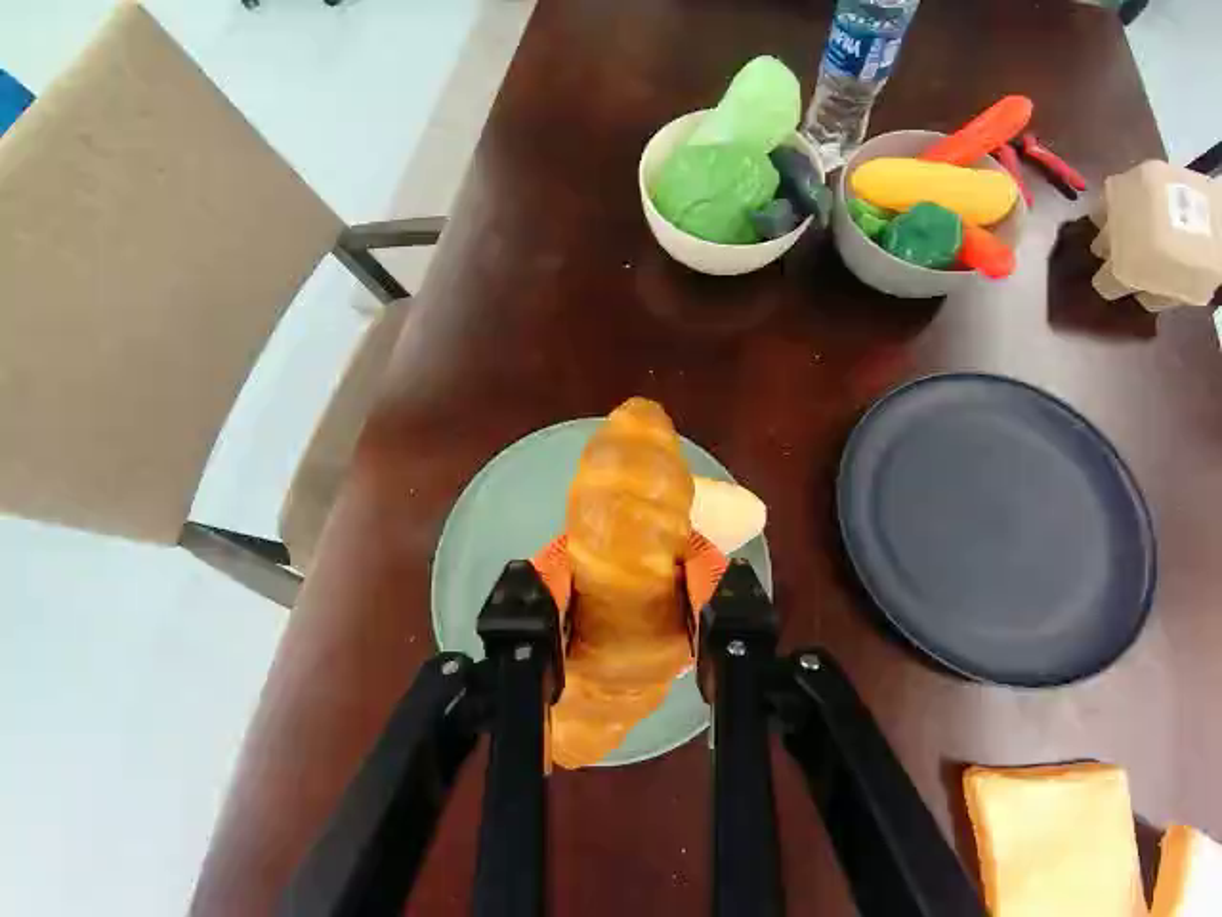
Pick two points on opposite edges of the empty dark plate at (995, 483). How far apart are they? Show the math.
True size ~ 25.6 cm
Endpoints: (995, 375), (995, 682)
Size in the image = 682 - 375 = 307 px
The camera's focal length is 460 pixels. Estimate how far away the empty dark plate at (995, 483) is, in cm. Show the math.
Depth = focal length * true size / size in the image = 460 * 25.6 / 307 = 38.4 cm
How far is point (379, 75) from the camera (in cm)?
162.0
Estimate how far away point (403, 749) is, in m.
0.101
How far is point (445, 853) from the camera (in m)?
0.307
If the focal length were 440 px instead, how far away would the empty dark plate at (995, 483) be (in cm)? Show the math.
Depth = focal length * true size / size in the image = 440 * 25.6 / 307 = 36.7 cm
